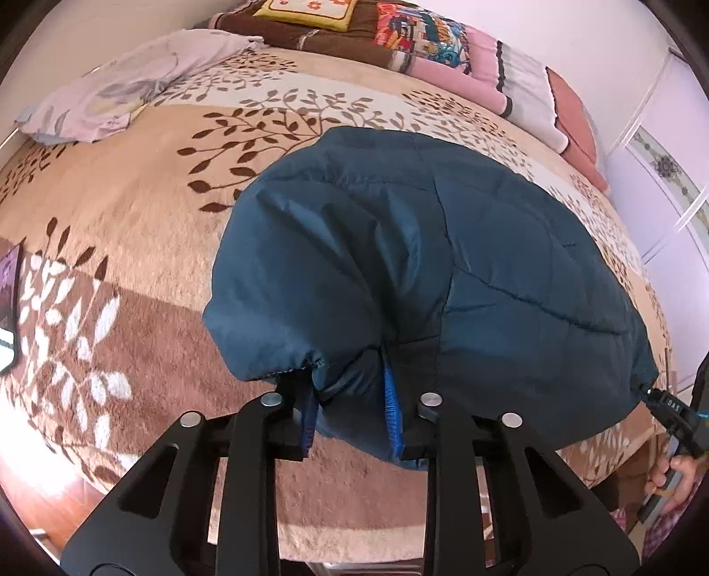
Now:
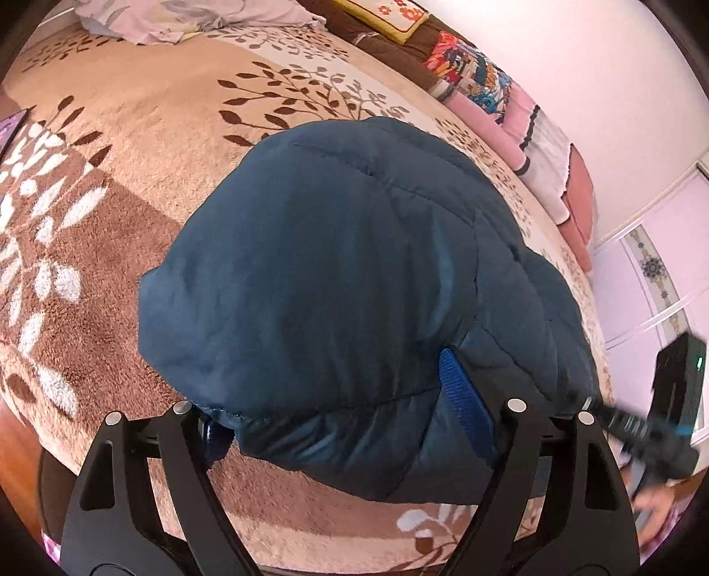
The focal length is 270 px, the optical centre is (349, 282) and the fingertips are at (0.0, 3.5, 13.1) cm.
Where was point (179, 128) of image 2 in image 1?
[159, 217]
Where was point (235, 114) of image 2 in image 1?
[202, 181]
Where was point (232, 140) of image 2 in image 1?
[208, 210]
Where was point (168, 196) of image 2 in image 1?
[171, 286]
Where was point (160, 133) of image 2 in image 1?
[144, 229]
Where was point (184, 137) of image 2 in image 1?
[165, 225]
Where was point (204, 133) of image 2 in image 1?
[182, 214]
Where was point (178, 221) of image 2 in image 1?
[187, 306]
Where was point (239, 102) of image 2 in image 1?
[203, 166]
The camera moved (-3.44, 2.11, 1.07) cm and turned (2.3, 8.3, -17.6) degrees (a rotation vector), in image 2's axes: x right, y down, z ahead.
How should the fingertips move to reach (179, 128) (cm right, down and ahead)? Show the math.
Same point in image 1: (159, 217)
Lens distortion: too large to triangulate
Estimated depth ≈ 16.2 cm
Right of the camera ≈ -14.0 cm
Down from the camera ≈ -12.6 cm
Offset = (right, down, depth) - fingertips = (-14.0, -12.6, 16.2) - (0.0, 3.5, 13.1) = (-14.0, -16.1, 3.1) cm
If I closed now, would that point be between the fingertips? no
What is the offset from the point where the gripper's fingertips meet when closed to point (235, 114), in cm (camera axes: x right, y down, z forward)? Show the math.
Same point in image 1: (202, 181)
Lens distortion: too large to triangulate
Estimated depth ≈ 20.1 cm
Right of the camera ≈ -10.8 cm
Down from the camera ≈ -15.8 cm
Offset = (right, down, depth) - fingertips = (-10.8, -15.8, 20.1) - (0.0, 3.5, 13.1) = (-10.8, -19.3, 7.0) cm
If I closed now, would that point be between the fingertips? no
